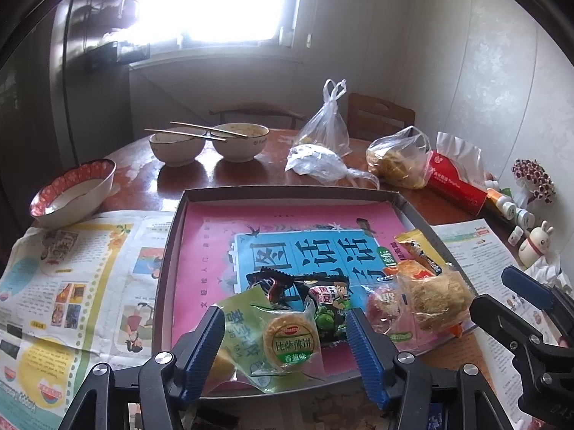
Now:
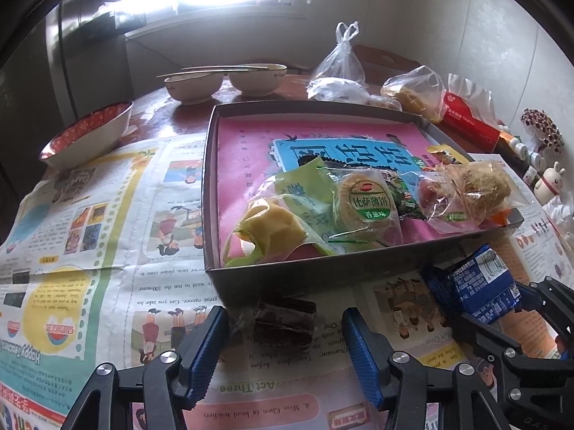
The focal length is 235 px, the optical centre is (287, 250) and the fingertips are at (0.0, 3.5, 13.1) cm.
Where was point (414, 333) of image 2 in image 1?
out of view
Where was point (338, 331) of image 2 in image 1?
out of view
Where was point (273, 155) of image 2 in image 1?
[231, 256]
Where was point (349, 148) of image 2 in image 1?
[310, 244]
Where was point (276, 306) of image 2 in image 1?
[206, 421]
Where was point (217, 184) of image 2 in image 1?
[174, 292]
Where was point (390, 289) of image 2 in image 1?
[317, 403]
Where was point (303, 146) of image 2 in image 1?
[263, 243]
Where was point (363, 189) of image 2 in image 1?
[287, 332]
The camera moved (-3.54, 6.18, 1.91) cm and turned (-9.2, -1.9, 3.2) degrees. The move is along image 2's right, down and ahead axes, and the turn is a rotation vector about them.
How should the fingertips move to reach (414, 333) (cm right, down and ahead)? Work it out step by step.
Match in image 1: out of view, so can't triangulate
Estimated depth ≈ 12.5 cm
Right of the camera ≈ 8.0 cm
Down from the camera ≈ 5.2 cm
Offset = (right, down, depth) - fingertips = (8.0, 5.2, 12.5) - (0.0, 3.5, 13.1) = (8.0, 1.7, -0.6) cm
Would the fingertips close on that exact spot? no
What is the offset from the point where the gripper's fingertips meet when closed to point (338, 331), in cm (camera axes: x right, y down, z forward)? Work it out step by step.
Match in image 1: out of view, so can't triangulate
Estimated depth ≈ 12.5 cm
Right of the camera ≈ 2.8 cm
Down from the camera ≈ 4.5 cm
Offset = (right, down, depth) - fingertips = (2.8, 4.5, 12.5) - (0.0, 3.5, 13.1) = (2.8, 1.0, -0.6) cm
Would the fingertips close on that exact spot? maybe
